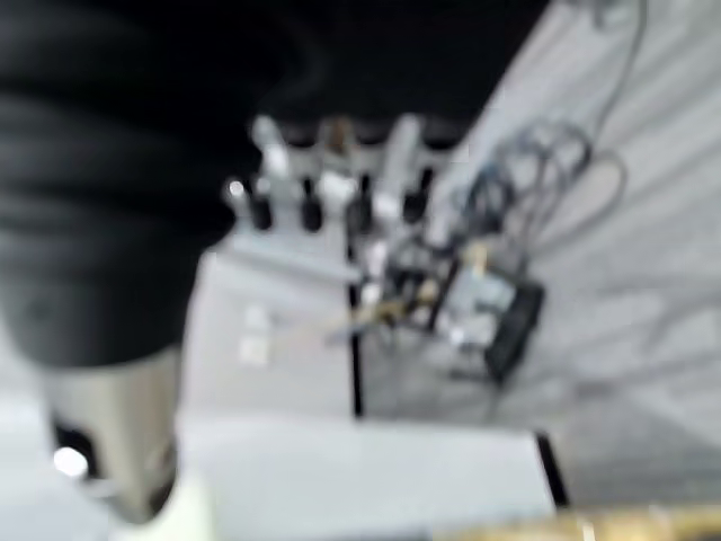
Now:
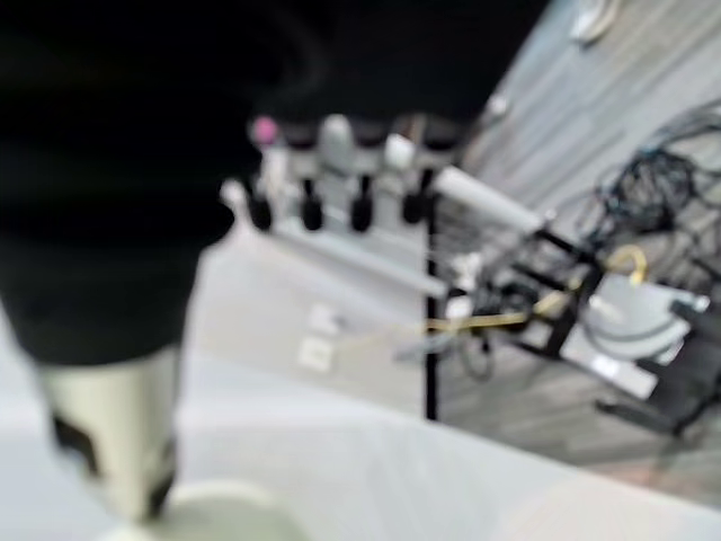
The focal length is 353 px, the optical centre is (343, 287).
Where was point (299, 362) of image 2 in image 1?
[240, 358]
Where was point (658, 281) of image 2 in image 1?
[492, 269]
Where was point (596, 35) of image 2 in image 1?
hidden
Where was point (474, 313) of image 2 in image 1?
[382, 297]
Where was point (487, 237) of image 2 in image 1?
[388, 230]
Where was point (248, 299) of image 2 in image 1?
hidden
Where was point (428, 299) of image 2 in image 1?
[350, 286]
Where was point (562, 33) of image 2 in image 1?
hidden
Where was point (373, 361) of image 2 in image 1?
[304, 347]
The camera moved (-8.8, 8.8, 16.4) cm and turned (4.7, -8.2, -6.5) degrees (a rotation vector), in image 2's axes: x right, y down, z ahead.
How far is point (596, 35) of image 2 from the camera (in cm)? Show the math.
Match in image 1: hidden, so can't triangulate
Estimated depth ≈ 105.6 cm
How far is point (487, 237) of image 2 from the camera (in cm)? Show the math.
Match in image 1: (388, 230)
Lens distortion: small
Corrected for the turn = (388, 230) rotated by (-4.7, 8.2, 6.5) degrees = (445, 267)
Disparity in x = 445 - 487 = -42 px
Pixels from centre = 445 - 343 = 102 px
Depth = (focal length * move right - pixels from centre * move ahead) / disparity = (353 * (-8.8) - 102 * 16.4) / (-42) = (-3106.4 - 1672.8) / (-42) = -4779.2 / (-42) = 113.8 cm
